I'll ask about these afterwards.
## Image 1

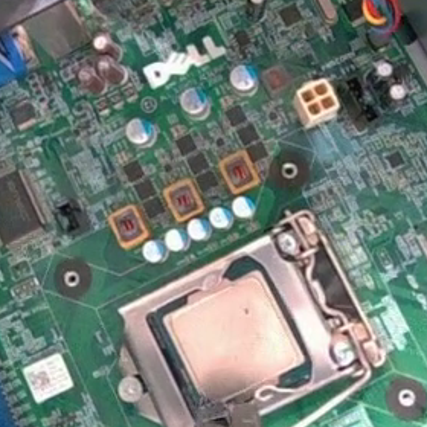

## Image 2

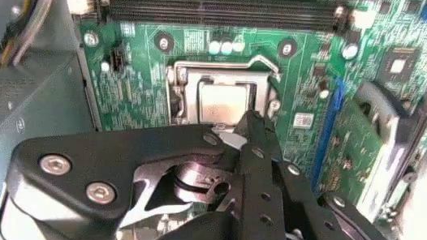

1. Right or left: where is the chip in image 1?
left
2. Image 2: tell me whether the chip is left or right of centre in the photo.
right
